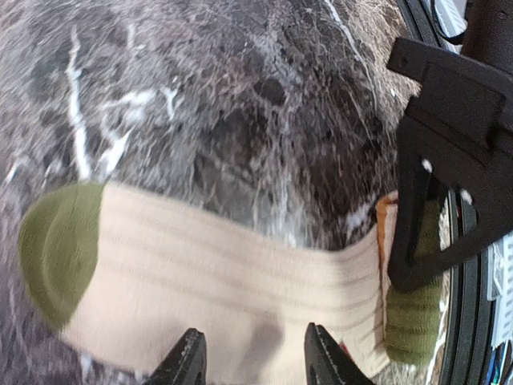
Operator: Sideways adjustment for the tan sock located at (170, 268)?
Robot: left 3.6 centimeters
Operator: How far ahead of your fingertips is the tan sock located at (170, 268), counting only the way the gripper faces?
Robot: 2.5 centimeters
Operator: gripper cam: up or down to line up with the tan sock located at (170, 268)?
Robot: up
